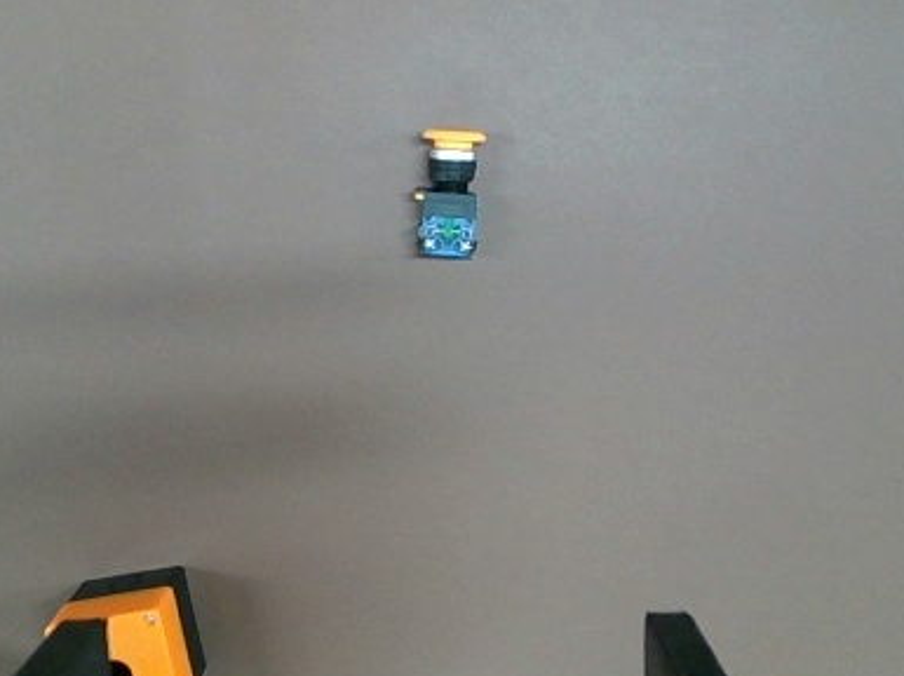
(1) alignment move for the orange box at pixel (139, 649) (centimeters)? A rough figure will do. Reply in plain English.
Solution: Shift 17 centimetres left and 20 centimetres down.
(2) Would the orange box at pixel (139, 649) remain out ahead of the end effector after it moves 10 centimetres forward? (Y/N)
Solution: Y
